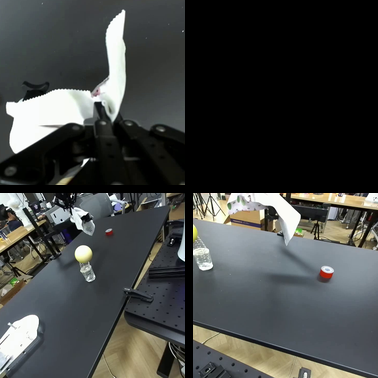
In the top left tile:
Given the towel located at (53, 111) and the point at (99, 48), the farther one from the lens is the point at (99, 48).
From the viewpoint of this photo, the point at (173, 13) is 0.389 meters away.
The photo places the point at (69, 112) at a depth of 0.178 meters.
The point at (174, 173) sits 0.080 meters from the camera.
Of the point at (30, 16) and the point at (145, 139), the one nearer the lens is the point at (145, 139).
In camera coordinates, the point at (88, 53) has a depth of 0.421 meters.
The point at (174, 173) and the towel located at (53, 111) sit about 0.122 meters from each other.
